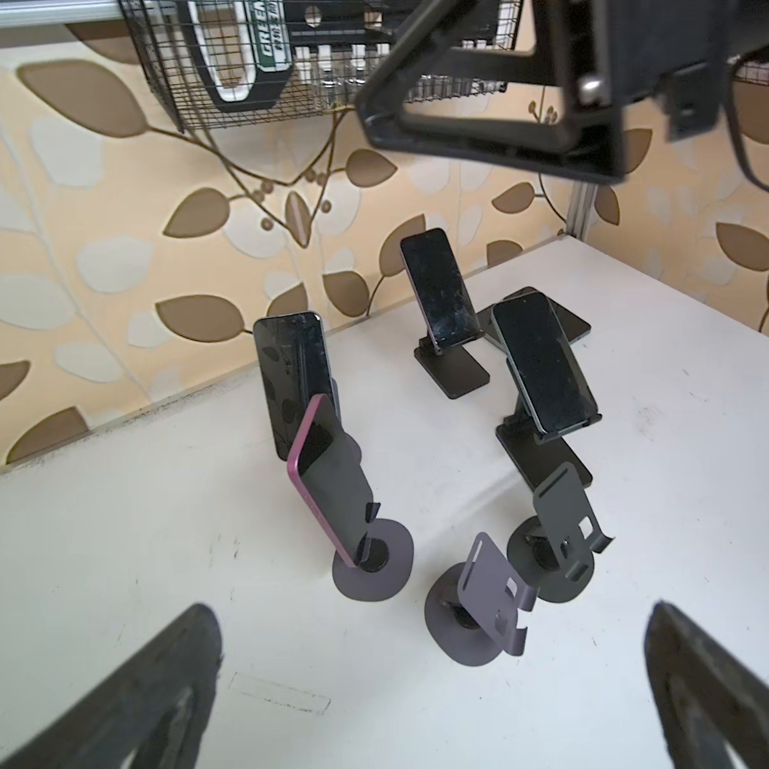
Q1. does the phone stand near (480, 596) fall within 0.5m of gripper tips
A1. Yes.

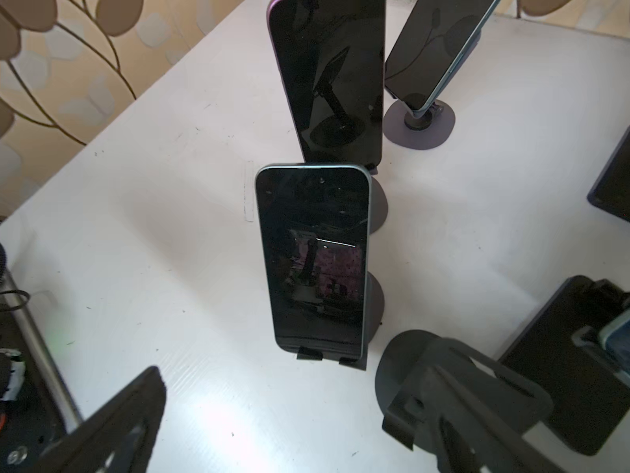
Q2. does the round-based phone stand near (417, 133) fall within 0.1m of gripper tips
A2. No.

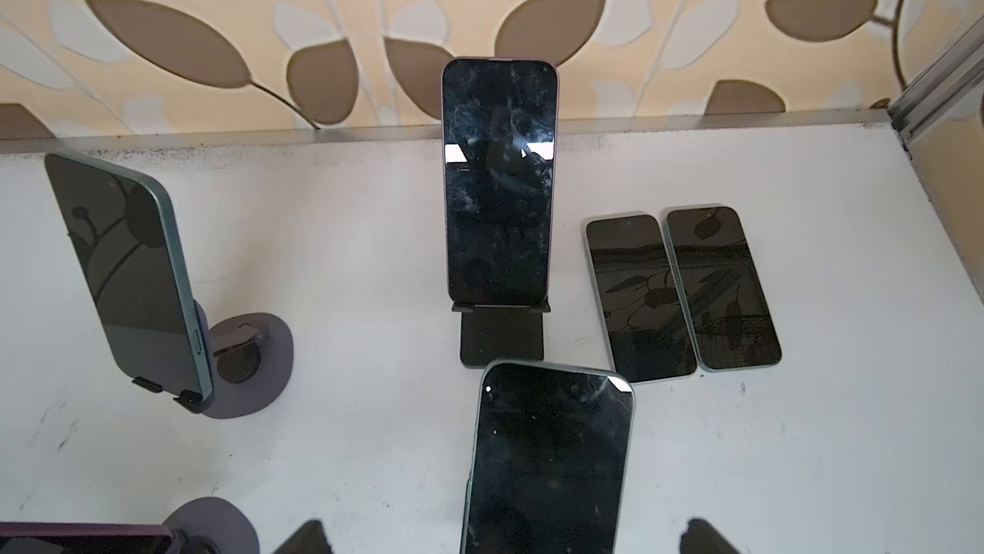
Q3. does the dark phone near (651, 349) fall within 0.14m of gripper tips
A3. No.

